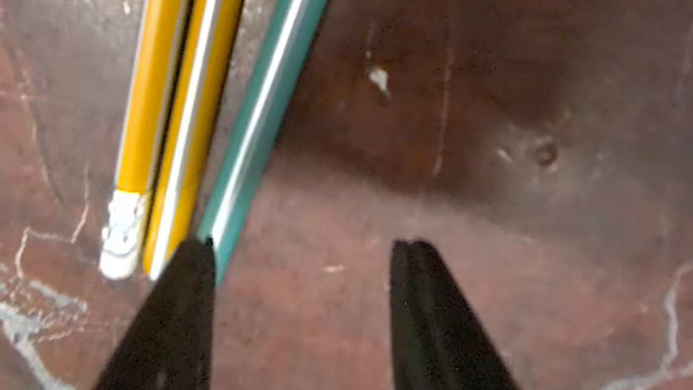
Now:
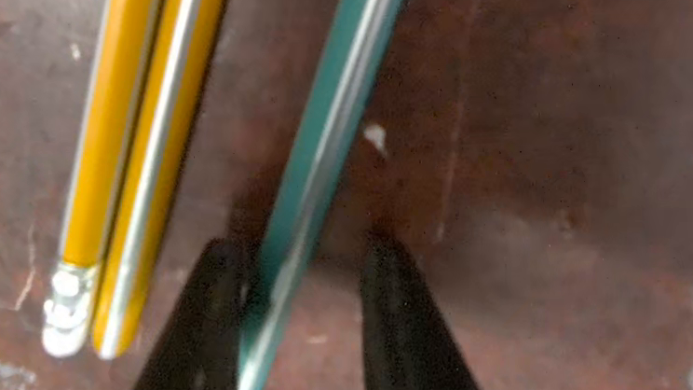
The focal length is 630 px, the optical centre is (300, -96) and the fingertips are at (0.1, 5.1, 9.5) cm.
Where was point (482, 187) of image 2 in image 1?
[473, 123]
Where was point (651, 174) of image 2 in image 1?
[619, 110]
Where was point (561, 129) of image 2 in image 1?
[538, 70]
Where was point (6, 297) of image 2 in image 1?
[64, 230]
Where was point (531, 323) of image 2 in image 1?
[521, 251]
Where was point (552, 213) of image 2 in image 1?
[534, 147]
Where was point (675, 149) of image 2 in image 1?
[639, 87]
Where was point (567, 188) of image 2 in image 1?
[547, 124]
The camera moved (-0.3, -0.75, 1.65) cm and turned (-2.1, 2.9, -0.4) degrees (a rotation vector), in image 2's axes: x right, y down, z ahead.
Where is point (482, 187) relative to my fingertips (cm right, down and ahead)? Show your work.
Same point in image 1: (473, 123)
Lens distortion: small
Without the rotation = (473, 123) rotated by (2.1, -2.9, 0.4) degrees = (436, 96)
Shift in y = 96 − 187 = -91 px
Pixels from centre = 96 − (-96) = 192 px
Depth = (focal length × move down − pixels from centre × move ahead) ÷ shift = (630 × (-0.75) − 192 × 1.65) ÷ (-91) = (-472.5 − 316.8) ÷ (-91) = -789.3 ÷ (-91) = 8.7 cm
Right of the camera ≈ 2.5 cm
Down from the camera ≈ 3.6 cm
Offset = (right, down, depth) − fingertips = (2.5, 3.6, 8.7) − (0.1, 5.1, 9.5) = (2.4, -1.5, -0.8) cm
If I closed now, would that point be between the fingertips? maybe
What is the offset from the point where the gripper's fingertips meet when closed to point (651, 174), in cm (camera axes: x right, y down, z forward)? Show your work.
Same point in image 1: (619, 110)
Lens distortion: small
Without the rotation = (619, 110) rotated by (2.1, -2.9, 0.4) degrees = (575, 82)
Shift in y = 82 − 174 = -92 px
Pixels from centre = 82 − (-96) = 178 px
Depth = (focal length × move down − pixels from centre × move ahead) ÷ shift = (630 × (-0.75) − 178 × 1.65) ÷ (-92) = (-472.5 − 293.7) ÷ (-92) = -766.2 ÷ (-92) = 8.3 cm
Right of the camera ≈ 4.7 cm
Down from the camera ≈ 3.3 cm
Offset = (right, down, depth) − fingertips = (4.7, 3.3, 8.3) − (0.1, 5.1, 9.5) = (4.6, -1.8, -1.2) cm
If I closed now, would that point be between the fingertips? no
